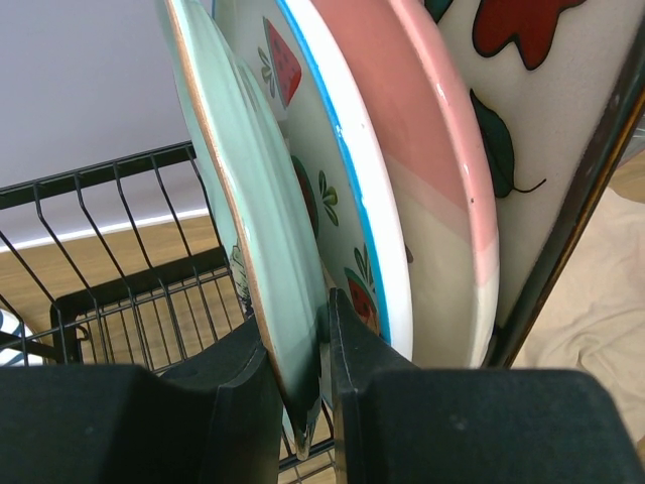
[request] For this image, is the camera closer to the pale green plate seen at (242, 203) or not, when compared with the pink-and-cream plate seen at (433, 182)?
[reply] yes
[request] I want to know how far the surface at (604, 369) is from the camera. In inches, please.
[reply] 17.5 in
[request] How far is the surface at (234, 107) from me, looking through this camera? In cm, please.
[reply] 8.4 cm
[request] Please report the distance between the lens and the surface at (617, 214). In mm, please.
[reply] 535 mm
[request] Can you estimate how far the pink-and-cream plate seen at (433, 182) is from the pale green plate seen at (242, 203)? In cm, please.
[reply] 5.1 cm
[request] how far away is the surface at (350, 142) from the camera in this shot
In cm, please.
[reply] 9.3 cm
